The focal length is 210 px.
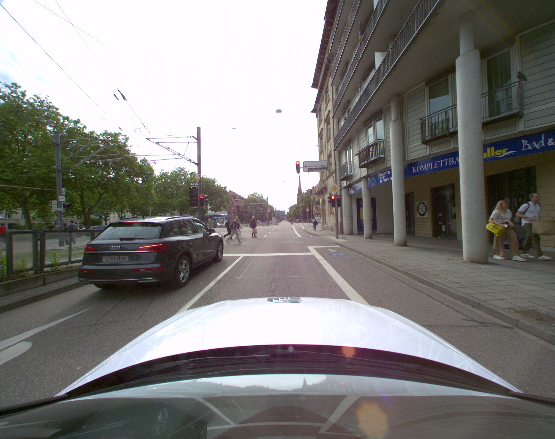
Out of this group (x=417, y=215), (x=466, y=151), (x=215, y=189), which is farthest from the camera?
(x=215, y=189)

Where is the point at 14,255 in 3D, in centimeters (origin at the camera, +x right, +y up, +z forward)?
(-531, -74, 413)

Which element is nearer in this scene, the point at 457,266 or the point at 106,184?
the point at 457,266

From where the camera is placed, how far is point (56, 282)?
15.4 feet

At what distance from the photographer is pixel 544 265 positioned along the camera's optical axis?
17.1 feet

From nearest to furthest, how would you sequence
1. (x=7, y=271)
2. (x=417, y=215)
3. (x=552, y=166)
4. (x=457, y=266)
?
1. (x=7, y=271)
2. (x=457, y=266)
3. (x=552, y=166)
4. (x=417, y=215)

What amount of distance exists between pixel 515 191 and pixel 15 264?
50.6ft

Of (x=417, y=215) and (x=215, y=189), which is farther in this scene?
(x=215, y=189)

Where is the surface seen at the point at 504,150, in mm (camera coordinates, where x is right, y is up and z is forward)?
(7580, 2273, 7051)

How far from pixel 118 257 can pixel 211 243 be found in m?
2.71

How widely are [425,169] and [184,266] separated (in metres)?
10.1

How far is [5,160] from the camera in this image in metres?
28.2

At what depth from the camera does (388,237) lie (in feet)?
44.9

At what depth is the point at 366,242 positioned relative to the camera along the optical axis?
1092 cm

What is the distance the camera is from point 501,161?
27.8 feet

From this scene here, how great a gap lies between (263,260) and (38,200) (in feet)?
150

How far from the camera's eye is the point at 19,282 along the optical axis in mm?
4097

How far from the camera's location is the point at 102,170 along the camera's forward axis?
32707 millimetres

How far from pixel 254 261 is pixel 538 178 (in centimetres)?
1034

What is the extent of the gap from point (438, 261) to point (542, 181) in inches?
204

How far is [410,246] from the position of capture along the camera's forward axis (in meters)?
9.25

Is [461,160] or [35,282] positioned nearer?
[35,282]

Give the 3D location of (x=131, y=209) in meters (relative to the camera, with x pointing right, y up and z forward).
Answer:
(-57.67, 3.39, 79.94)
